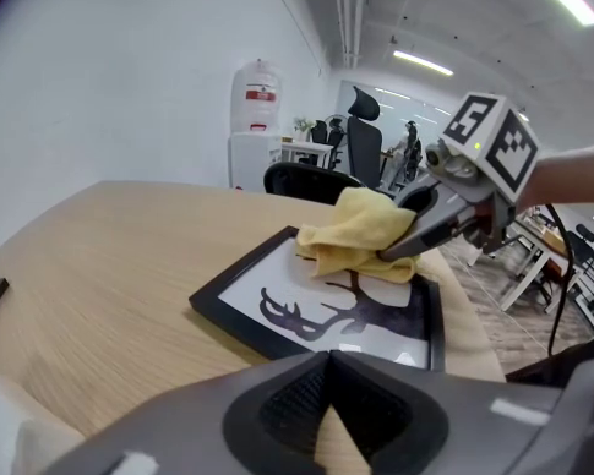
I want to know how far the point at <159, 261> is from the camera.
About 7.5 inches.
How far is the point at <426, 356> located from the point at <174, 246>?
About 11.4 inches.
Is the point at <212, 105> farther from the camera than the point at <241, 228>, or is it the other way around?
The point at <212, 105>.
Which of these two is further from the camera: the point at <426, 356>, the point at <174, 246>?
The point at <174, 246>.
Is the point at <185, 365> less than 2 inches away from where the picture was taken?
No.
How far off is the point at <321, 362> from whoever took this picture?
About 3.4 inches.
In the actual world, the point at <321, 362> is how far from the point at <159, 261>?
About 8.1 inches.
